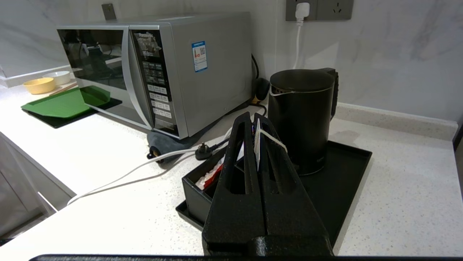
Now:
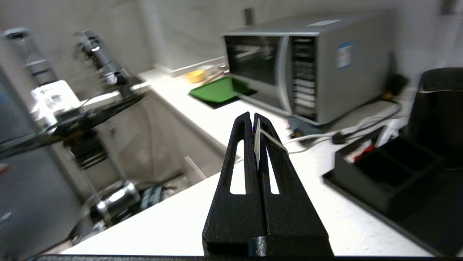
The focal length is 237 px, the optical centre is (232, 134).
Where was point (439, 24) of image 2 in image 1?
[287, 29]
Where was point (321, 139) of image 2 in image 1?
[184, 156]
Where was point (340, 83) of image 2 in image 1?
[201, 88]
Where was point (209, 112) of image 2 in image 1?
[48, 132]
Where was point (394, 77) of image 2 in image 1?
[258, 82]
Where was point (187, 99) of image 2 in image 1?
[19, 116]
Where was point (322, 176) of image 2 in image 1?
[176, 208]
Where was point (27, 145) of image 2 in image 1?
out of view
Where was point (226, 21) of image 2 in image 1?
[83, 18]
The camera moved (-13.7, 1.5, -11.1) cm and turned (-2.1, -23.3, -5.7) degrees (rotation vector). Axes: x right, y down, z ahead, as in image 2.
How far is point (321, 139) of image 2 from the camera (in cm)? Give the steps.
In image 1: (184, 156)
Lens distortion: small
Without the rotation = (184, 156) rotated by (2.1, 23.3, 5.7) degrees = (280, 147)
Shift in x = 280 - 321 = -41 px
Pixels from centre = 280 - 232 = 48 px
Depth = (focal length * move right - pixels from centre * move ahead) / shift = (237 * (-13.7) - 48 * (-11.1)) / (-41) = (-3246.9 - (-532.8)) / (-41) = -2714.1 / (-41) = 66.2 cm
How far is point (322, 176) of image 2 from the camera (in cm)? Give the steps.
In image 1: (176, 208)
Lens distortion: small
Without the rotation = (176, 208) rotated by (2.1, 23.3, 5.7) degrees = (267, 196)
Shift in x = 267 - 322 = -55 px
Pixels from centre = 267 - 232 = 35 px
Depth = (focal length * move right - pixels from centre * move ahead) / shift = (237 * (-13.7) - 35 * (-11.1)) / (-55) = (-3246.9 - (-388.5)) / (-55) = -2858.4 / (-55) = 52.0 cm
